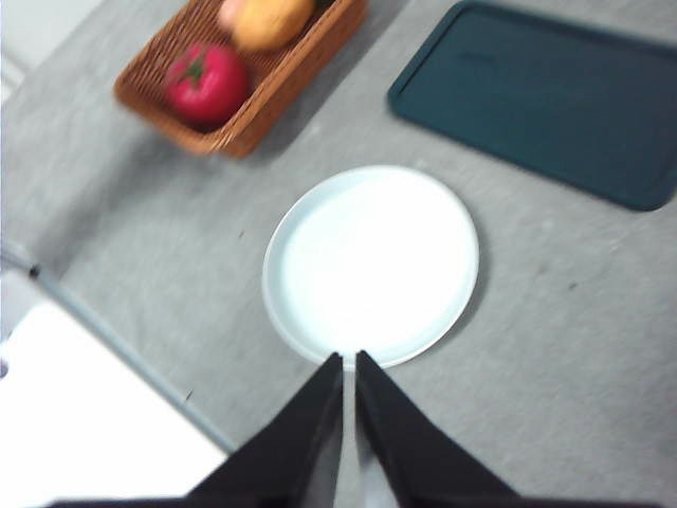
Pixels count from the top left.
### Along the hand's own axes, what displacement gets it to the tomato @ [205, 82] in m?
left 0.143, up 0.058, forward 0.411

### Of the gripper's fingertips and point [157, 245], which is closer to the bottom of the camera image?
The gripper's fingertips

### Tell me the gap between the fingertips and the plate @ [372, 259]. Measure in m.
0.294

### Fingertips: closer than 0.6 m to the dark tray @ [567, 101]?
Yes

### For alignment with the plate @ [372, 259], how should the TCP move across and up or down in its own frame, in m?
right 0.022, down 0.084

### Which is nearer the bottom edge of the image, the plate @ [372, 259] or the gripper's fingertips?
The gripper's fingertips

